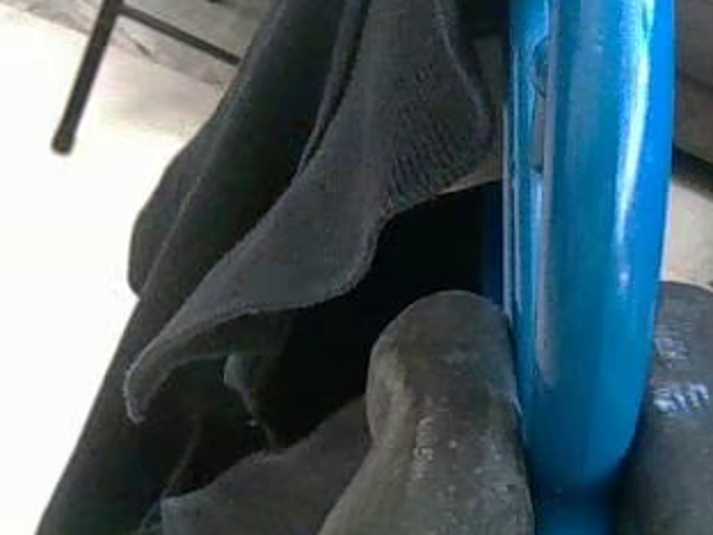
- closer one? the point at <55, 348> / the point at <458, 472>
Tell me briefly.
- The point at <458, 472>, it seems.
- Camera-to-point at <1, 257> range? Tell me briefly.
- About 40 in from the camera.
- need distance the point at <46, 108> to the point at <410, 410>
Tell me briefly.
- Best guess: 46 in.
- Please compare the point at <586, 35> and the point at <46, 108> and say which is nearer to the camera. Answer in a sentence.
- The closer one is the point at <586, 35>.
- How far off is the point at <1, 257> from the point at <55, 348>? Tell me briefly.
- 5 in
- does the point at <460, 462> exceed 5 in in distance from the camera
- No.
- How far into the scene is the point at <410, 410>, counting from the camera? Tell me briefly.
- Roughly 3 in from the viewpoint.
